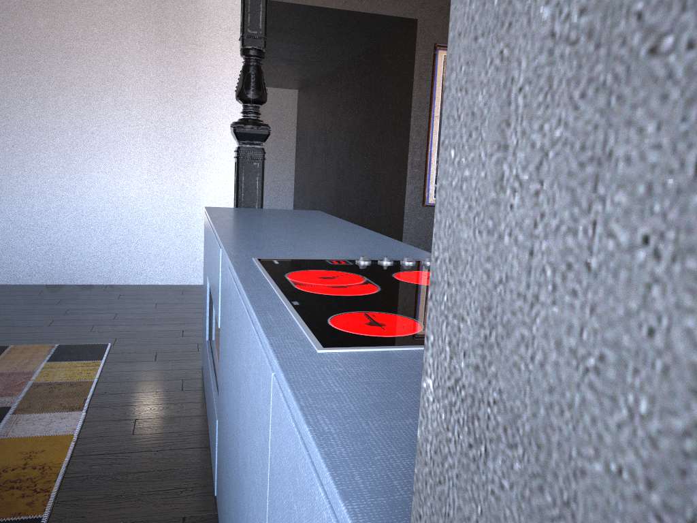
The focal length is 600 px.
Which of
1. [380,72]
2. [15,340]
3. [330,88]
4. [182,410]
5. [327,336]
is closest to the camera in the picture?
[327,336]

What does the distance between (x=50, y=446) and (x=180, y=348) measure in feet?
4.20

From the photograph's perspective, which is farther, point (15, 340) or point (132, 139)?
point (132, 139)

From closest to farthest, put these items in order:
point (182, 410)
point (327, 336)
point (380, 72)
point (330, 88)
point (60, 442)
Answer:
point (327, 336), point (60, 442), point (182, 410), point (380, 72), point (330, 88)

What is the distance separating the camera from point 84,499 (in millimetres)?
1909

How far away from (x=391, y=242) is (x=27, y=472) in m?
1.44

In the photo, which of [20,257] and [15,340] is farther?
[20,257]

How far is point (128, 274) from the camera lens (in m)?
5.10

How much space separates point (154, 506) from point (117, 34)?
405 centimetres

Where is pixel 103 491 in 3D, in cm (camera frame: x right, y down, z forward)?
(-80, 73, 196)

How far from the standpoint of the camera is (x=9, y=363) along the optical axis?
9.98ft

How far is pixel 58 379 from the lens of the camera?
113 inches

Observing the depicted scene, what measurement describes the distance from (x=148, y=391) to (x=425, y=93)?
12.6 feet

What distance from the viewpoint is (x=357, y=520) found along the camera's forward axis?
16.3 inches

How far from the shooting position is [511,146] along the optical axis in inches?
7.6

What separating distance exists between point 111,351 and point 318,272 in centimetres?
241

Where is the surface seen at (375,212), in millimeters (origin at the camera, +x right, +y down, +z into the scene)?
(289, -574, 6499)

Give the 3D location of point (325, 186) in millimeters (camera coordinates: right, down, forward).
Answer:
(-342, -1144, 8802)

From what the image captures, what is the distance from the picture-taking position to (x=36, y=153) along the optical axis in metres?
4.76

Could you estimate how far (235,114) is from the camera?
16.8 feet

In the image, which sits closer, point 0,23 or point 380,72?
point 0,23

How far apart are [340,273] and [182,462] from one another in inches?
47.9

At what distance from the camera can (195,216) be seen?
16.9ft
